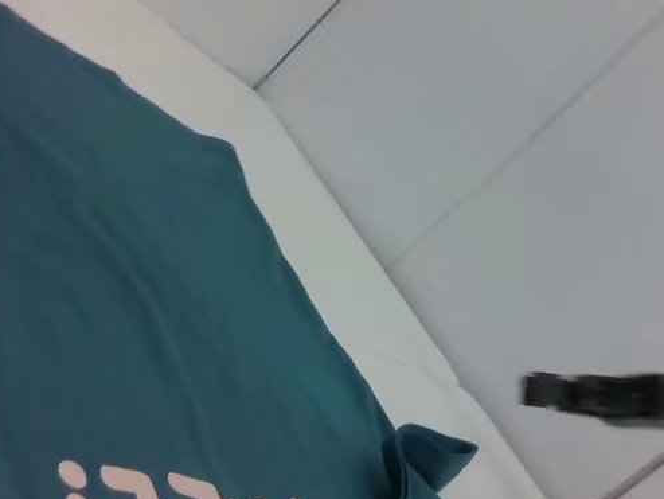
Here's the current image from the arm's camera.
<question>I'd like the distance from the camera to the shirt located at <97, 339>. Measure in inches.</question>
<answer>Approximately 16.2 in.</answer>
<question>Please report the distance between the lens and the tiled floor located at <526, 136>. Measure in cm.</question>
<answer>Approximately 98.1 cm.</answer>
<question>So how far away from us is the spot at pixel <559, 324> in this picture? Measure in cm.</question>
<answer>Approximately 91.1 cm.</answer>
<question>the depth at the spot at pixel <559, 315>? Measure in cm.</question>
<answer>Approximately 91.3 cm.</answer>
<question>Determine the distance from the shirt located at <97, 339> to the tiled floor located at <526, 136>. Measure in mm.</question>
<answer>Approximately 692 mm.</answer>
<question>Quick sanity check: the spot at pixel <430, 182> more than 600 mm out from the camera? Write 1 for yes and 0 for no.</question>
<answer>1</answer>
